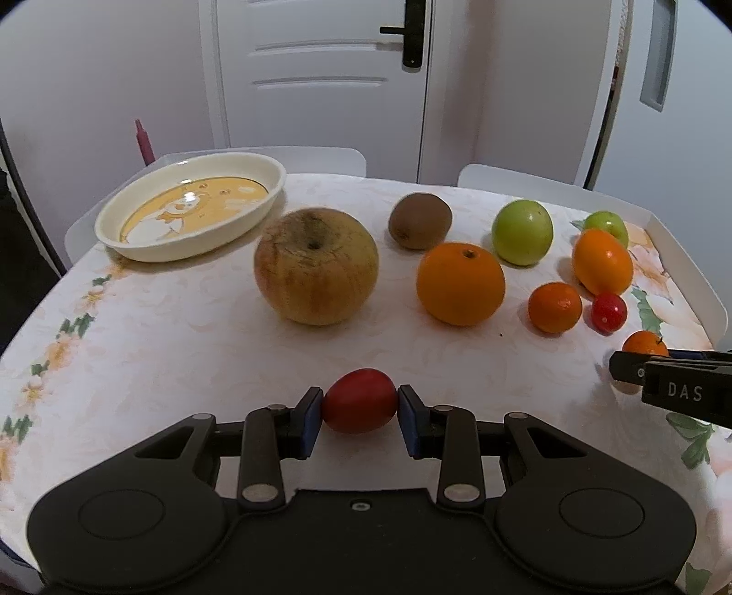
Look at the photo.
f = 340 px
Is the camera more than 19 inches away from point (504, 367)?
no

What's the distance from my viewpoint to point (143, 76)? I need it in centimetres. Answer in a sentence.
Relative to the camera, point (143, 76) sits at a depth of 66.4 centimetres.

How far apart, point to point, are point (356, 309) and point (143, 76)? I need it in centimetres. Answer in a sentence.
The direct distance between point (356, 309) and point (143, 76) works out to 107.0 centimetres.

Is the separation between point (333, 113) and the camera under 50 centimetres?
no

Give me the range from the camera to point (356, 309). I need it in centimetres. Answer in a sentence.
From where the picture was taken, point (356, 309) is about 19.7 centimetres away.

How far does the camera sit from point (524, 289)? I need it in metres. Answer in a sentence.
The depth of point (524, 289) is 0.246 metres.

